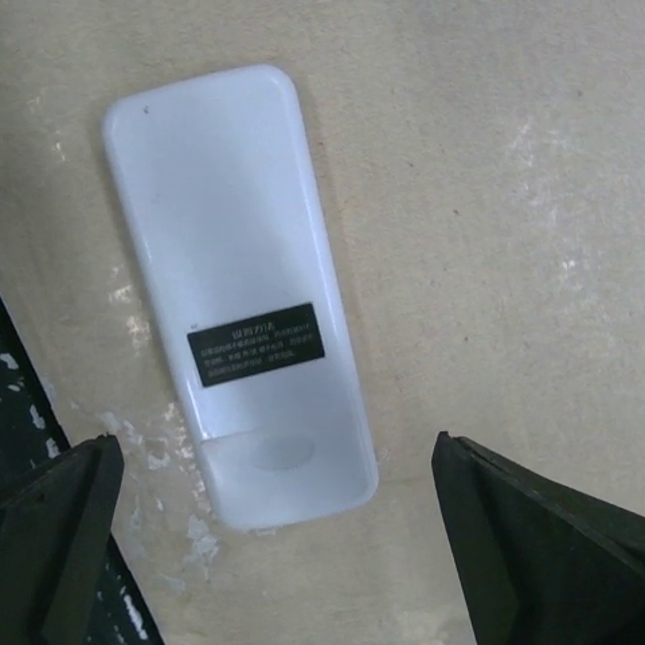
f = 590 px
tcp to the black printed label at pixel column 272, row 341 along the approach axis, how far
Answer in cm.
2.9 cm
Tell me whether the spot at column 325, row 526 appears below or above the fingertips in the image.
below
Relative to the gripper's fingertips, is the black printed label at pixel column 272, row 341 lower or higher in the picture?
higher
